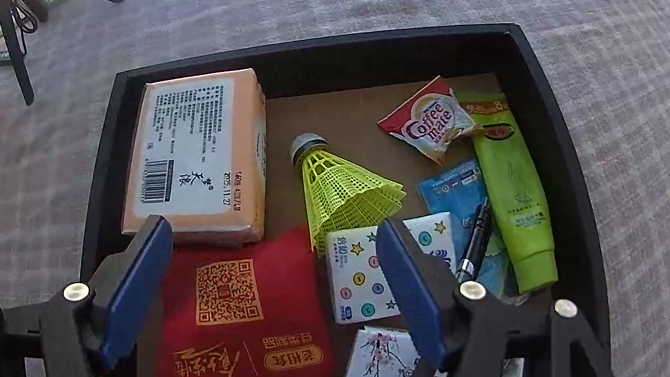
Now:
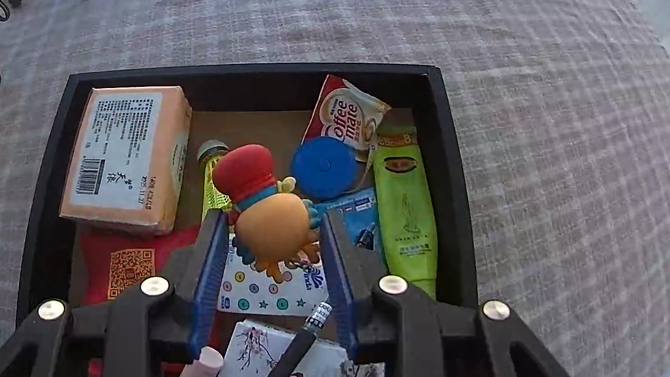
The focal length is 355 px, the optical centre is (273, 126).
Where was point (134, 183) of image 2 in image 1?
[215, 182]
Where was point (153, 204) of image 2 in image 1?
[242, 203]
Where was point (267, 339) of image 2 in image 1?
[397, 345]
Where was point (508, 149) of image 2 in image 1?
[589, 107]
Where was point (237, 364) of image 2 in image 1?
out of view
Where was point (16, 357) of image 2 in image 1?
on the gripper
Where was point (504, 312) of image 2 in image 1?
on the gripper
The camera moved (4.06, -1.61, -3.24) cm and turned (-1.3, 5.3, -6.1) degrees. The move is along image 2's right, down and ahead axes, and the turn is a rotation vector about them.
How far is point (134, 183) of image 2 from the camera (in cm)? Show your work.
Match in image 1: (215, 182)
Lens distortion: too large to triangulate
Estimated depth ≈ 22.7 cm
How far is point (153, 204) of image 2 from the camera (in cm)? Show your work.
Match in image 1: (242, 203)
Lens distortion: too large to triangulate
Estimated depth ≈ 22.0 cm
